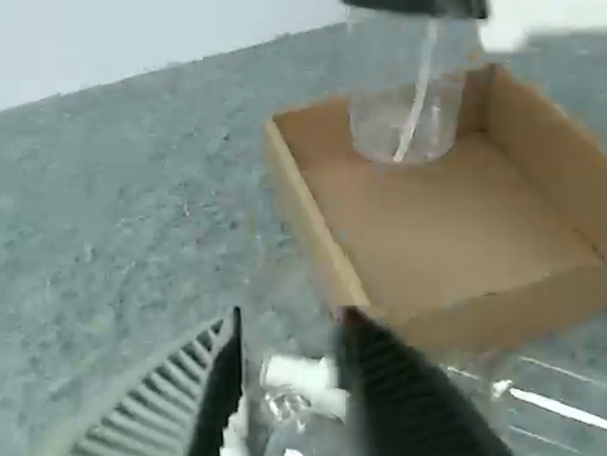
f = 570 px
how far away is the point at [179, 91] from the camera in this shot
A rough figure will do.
49 centimetres
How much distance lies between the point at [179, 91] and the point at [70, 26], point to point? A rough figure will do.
11 centimetres
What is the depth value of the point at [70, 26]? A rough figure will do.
50 centimetres
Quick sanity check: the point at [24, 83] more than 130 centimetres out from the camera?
no
